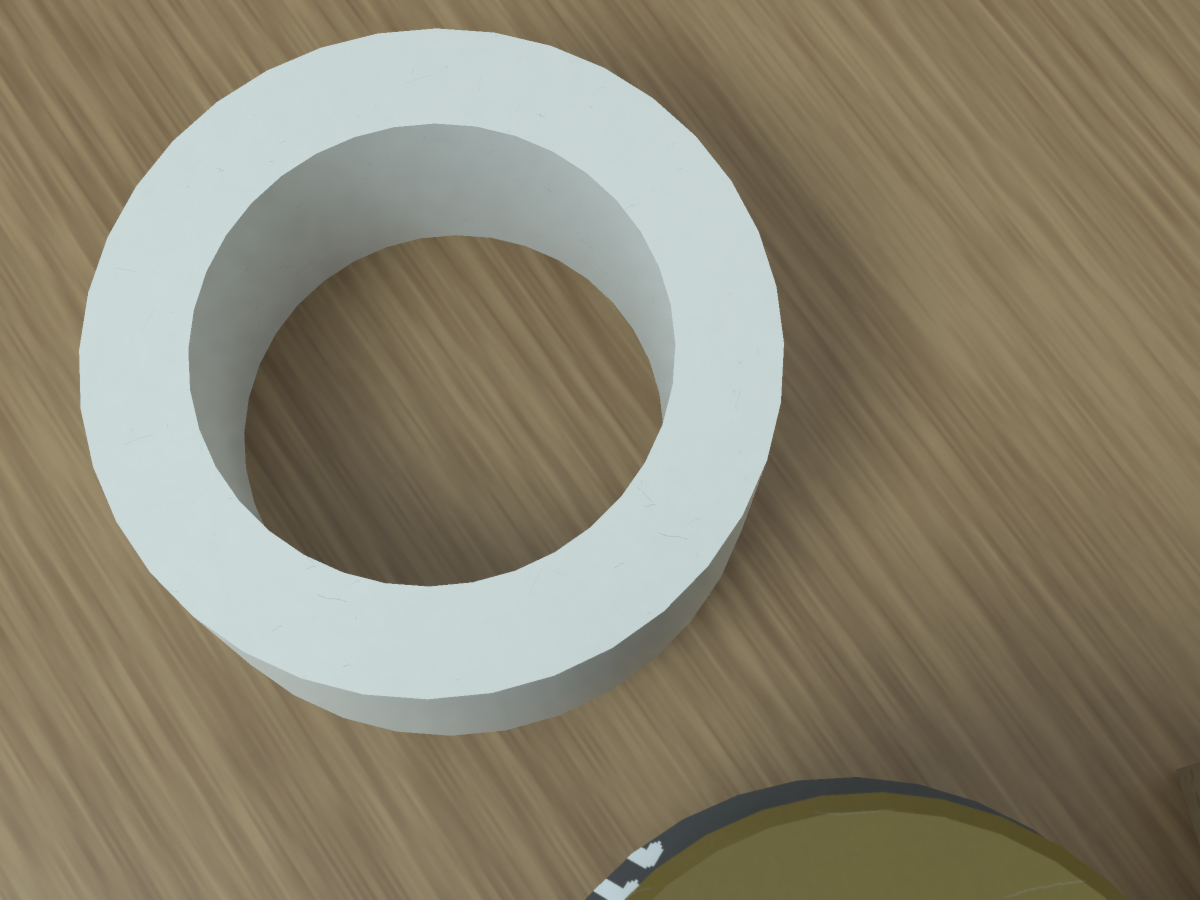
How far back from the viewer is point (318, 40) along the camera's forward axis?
1.159ft

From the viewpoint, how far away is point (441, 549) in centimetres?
32.7

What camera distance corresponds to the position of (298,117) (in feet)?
0.973

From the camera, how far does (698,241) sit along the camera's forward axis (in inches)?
11.47

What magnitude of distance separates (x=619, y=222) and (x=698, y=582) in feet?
0.200

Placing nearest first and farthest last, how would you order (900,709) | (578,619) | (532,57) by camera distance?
(578,619)
(532,57)
(900,709)

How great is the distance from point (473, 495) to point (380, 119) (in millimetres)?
71

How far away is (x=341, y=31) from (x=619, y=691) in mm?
138

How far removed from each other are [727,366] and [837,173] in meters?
0.076

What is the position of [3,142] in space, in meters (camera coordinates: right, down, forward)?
(-0.113, -0.058, 0.347)

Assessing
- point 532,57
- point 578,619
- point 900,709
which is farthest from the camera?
point 900,709

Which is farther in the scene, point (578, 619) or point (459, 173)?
point (459, 173)

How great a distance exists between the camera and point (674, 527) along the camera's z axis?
0.279 metres

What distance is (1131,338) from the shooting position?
1.109 feet

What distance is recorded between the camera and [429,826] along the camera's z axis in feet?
1.031

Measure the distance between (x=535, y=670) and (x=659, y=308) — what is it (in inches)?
2.62

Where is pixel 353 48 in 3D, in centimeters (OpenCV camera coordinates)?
(-4.0, -6.6, 30.0)

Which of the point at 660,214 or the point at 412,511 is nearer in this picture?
the point at 660,214

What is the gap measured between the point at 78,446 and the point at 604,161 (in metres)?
0.112

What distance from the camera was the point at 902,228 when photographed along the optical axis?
0.344 metres

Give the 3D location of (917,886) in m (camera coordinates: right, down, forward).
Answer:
(0.032, 0.045, 0.188)

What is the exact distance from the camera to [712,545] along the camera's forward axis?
0.913ft
